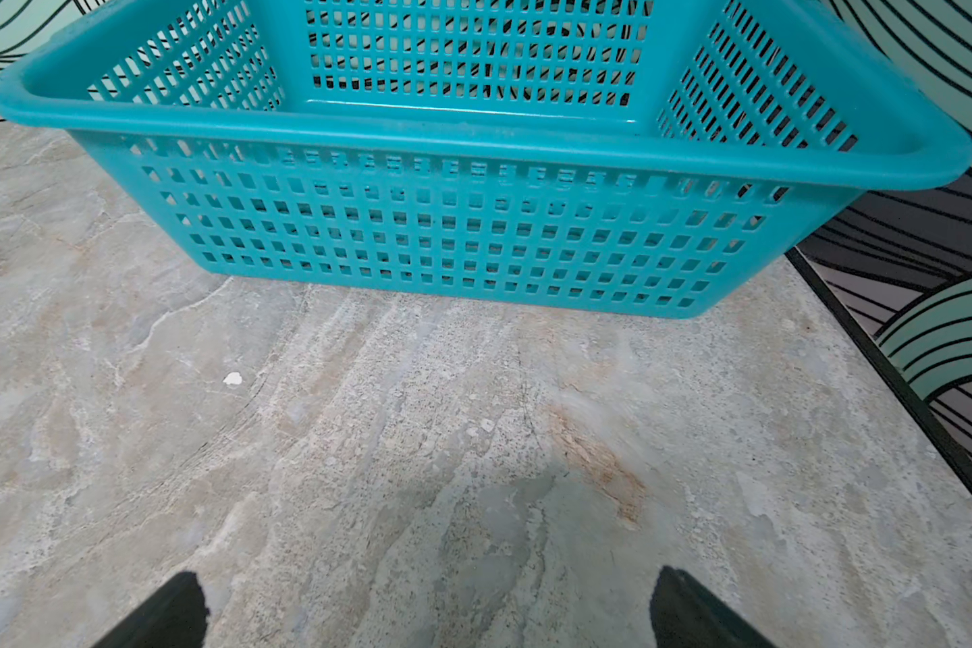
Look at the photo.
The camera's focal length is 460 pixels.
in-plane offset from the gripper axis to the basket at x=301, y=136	left by 3.9 cm, up by 7.5 cm
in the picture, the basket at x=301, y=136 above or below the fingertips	above
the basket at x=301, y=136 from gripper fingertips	13.3 cm
